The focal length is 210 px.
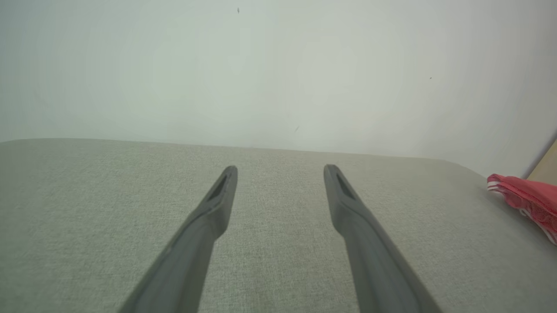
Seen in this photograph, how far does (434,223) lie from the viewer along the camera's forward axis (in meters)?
0.286

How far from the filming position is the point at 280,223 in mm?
238

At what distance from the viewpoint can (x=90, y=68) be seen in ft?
1.385

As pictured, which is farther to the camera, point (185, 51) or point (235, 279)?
point (185, 51)

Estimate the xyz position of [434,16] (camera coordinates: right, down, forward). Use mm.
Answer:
(408, -392, 529)

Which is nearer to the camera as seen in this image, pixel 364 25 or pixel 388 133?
pixel 364 25

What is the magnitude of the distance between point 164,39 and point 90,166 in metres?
0.309

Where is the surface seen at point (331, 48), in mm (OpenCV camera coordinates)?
(132, -290, 517)

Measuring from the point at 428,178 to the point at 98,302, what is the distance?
0.523 metres

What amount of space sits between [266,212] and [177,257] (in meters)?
0.191

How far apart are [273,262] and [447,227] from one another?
0.257m

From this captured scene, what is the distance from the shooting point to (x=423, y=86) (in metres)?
0.624

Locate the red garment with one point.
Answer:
(526, 199)

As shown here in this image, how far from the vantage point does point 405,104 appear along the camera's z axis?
0.639 m

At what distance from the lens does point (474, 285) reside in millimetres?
213

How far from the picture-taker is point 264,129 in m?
0.579

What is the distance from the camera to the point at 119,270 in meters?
0.163

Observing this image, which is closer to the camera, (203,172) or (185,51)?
(203,172)
